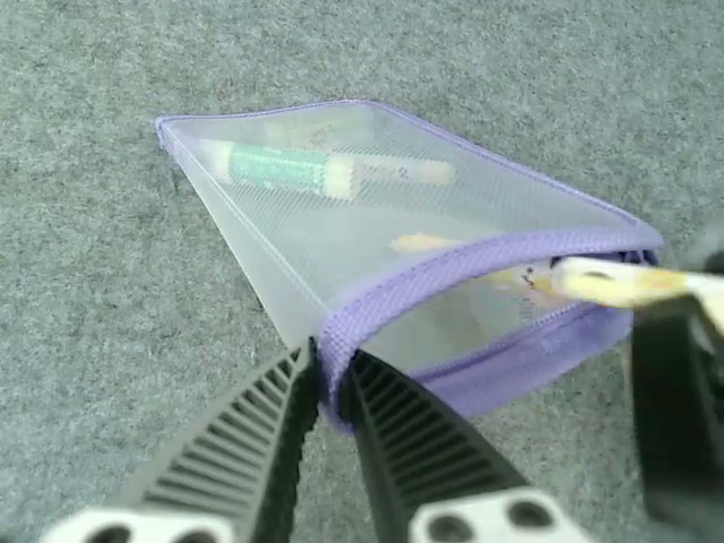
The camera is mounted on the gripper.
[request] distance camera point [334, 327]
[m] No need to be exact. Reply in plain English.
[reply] Along the camera's viewing axis, point [334, 327] is 0.12 meters out.
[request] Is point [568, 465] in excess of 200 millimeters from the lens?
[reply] yes
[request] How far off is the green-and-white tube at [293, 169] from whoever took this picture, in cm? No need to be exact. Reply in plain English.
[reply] The distance between the lens and the green-and-white tube at [293, 169] is 23 centimeters.
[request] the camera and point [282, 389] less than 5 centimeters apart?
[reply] no
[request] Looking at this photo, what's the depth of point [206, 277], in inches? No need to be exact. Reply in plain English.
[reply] The distance from the camera to point [206, 277] is 11 inches.
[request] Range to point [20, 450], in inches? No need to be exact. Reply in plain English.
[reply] The distance from the camera to point [20, 450] is 10 inches.
